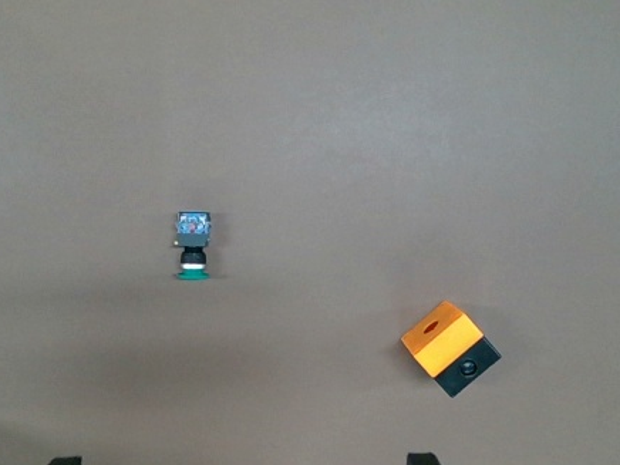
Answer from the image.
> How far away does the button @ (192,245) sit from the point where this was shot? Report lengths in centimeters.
Its depth is about 62.3cm.
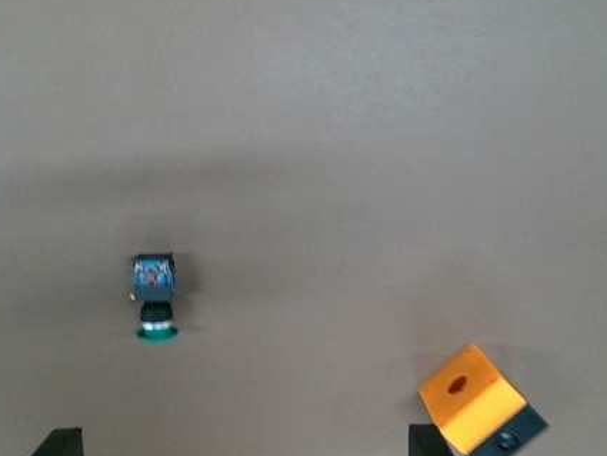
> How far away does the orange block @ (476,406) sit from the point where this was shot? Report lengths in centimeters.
Its depth is about 47.2cm.
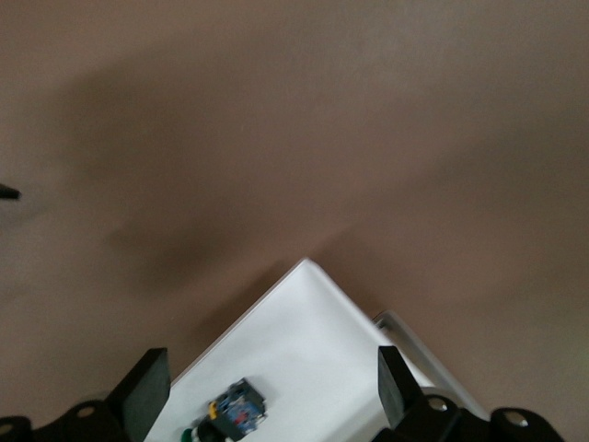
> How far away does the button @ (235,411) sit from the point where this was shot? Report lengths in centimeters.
Its depth is about 32.3cm.
